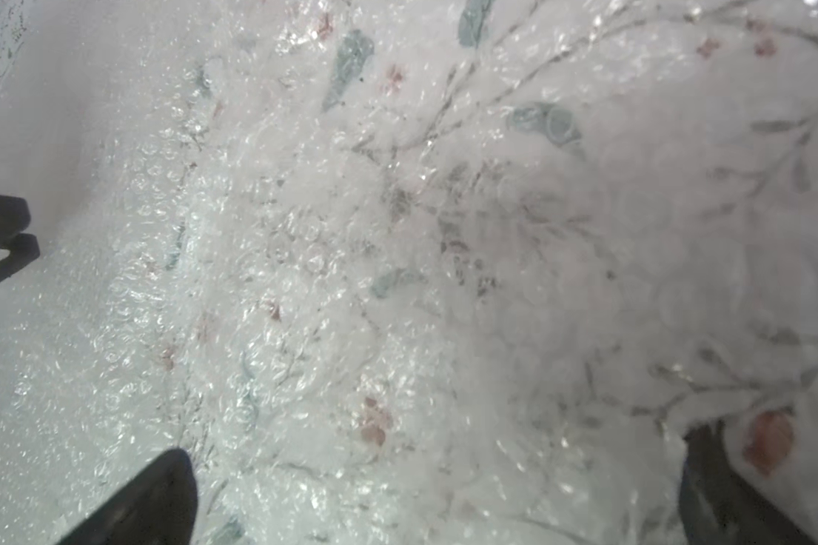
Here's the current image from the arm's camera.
Should the TCP slide left or right to align with the bubble wrap seen at column 586, row 108?
right
Which way in the onboard image, up or down, gets the tool pointing at the bubble wrap seen at column 586, row 108?
up
How much further along its pointing direction must the tool tip go to reach the level of the bubble wrap seen at column 586, row 108, in inches? Digits only.
2.3
